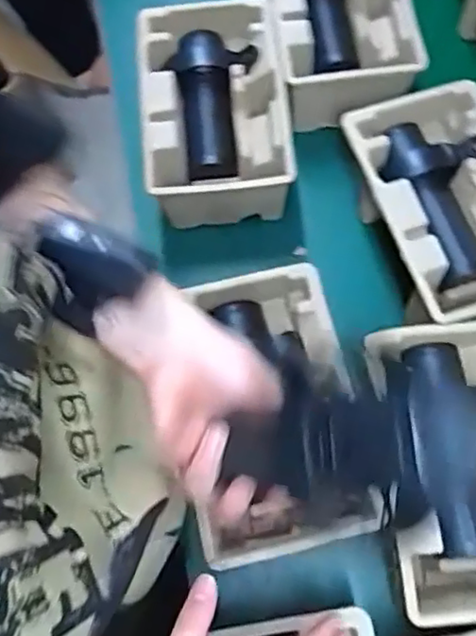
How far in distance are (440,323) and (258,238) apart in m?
0.23

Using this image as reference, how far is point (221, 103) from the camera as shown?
2.121ft

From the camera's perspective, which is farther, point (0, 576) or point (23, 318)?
point (23, 318)

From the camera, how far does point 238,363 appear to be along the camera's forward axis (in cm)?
40.5

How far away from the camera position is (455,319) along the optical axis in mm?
545

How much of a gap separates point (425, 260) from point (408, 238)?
25 millimetres

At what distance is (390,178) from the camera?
0.58m

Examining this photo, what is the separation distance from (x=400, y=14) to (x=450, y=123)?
12.8cm

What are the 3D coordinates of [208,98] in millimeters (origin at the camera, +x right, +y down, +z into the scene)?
(-31, -232, 650)

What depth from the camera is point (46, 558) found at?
0.910ft

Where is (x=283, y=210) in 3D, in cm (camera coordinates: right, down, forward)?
(4.9, -11.6, 67.0)

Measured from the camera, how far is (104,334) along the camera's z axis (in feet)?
1.34

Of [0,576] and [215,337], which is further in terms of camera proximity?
[215,337]

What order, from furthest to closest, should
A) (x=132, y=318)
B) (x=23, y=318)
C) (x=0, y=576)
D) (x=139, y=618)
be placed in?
(x=139, y=618)
(x=132, y=318)
(x=23, y=318)
(x=0, y=576)

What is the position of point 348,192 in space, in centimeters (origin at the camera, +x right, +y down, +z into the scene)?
(12.2, -13.8, 67.9)

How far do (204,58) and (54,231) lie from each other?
0.35 meters

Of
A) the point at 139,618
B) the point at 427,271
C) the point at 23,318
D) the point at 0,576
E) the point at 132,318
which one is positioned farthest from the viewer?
the point at 427,271

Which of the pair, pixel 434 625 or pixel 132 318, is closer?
pixel 132 318

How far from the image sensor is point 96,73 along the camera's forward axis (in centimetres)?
160.2

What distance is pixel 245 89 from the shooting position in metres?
0.63

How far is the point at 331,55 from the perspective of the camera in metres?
0.65

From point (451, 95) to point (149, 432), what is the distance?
1.437ft

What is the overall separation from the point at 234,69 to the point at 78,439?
0.42 metres
